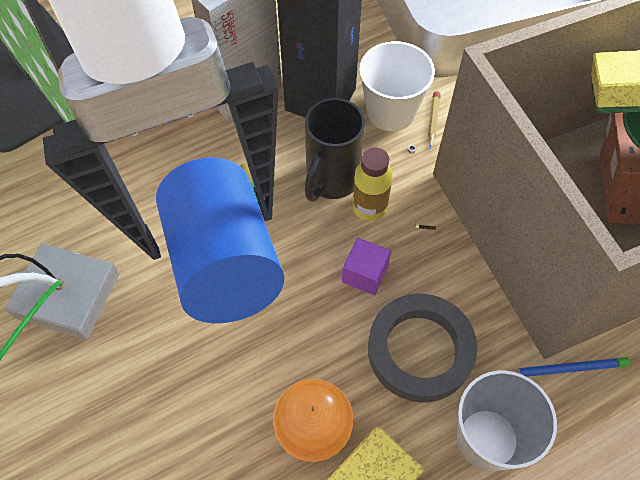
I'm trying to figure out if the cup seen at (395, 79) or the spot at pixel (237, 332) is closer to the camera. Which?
The closer one is the spot at pixel (237, 332).
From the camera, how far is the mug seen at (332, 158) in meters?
Somewhere near 0.789 m.
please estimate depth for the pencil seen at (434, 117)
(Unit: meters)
Close to 0.912 m.
